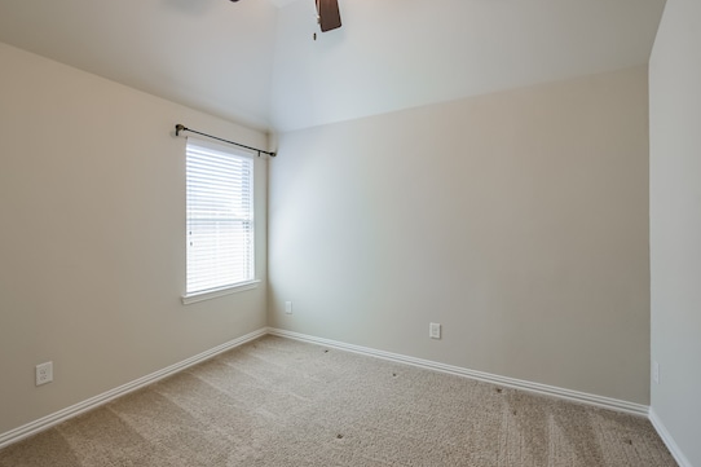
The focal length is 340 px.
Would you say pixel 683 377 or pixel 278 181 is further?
pixel 278 181

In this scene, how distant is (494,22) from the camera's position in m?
2.23

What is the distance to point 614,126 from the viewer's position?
7.59 feet

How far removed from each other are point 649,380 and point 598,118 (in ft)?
5.54

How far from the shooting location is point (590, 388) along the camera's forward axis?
7.97 ft

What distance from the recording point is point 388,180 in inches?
119

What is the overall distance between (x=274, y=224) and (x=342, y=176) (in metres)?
0.94

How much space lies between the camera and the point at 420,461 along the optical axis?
181 cm

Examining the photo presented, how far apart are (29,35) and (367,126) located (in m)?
2.35

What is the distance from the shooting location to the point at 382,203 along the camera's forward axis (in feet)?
10.0

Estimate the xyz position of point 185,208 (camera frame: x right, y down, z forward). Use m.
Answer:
(-1.39, -0.21, 2.76)

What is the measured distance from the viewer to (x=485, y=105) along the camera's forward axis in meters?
2.66

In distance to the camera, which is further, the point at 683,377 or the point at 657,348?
the point at 657,348

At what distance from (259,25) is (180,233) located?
174 centimetres

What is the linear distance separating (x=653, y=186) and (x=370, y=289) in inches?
80.7

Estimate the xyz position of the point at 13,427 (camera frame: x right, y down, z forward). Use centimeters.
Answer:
(-188, 108, 179)

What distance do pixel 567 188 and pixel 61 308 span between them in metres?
3.38

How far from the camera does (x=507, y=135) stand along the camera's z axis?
8.54ft

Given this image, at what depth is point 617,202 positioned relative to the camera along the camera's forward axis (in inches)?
91.3

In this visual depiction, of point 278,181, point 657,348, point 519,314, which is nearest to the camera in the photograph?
point 657,348

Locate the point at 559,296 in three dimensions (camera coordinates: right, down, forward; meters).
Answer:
(1.43, 0.44, 2.50)

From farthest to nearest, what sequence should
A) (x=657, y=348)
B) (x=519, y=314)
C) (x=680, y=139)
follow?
(x=519, y=314) > (x=657, y=348) > (x=680, y=139)

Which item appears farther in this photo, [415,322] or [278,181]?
[278,181]
